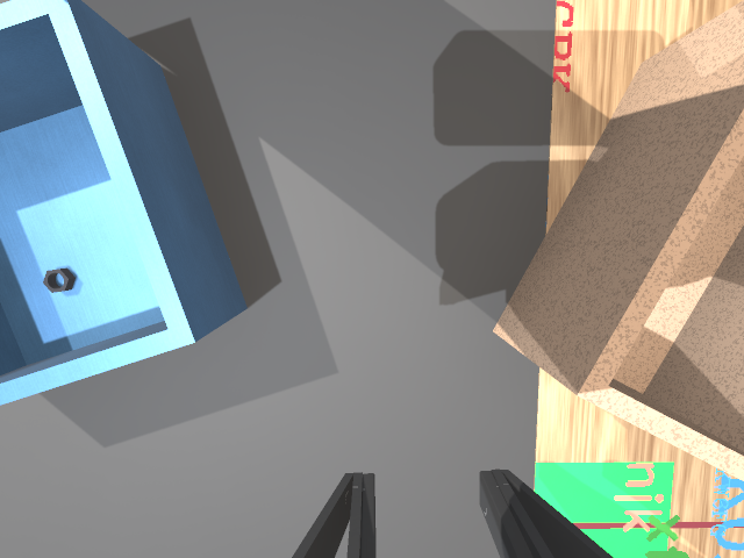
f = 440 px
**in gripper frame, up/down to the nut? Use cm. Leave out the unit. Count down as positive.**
-2.6

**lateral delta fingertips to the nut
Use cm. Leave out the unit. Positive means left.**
+14.9

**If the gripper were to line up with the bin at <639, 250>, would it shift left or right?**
right

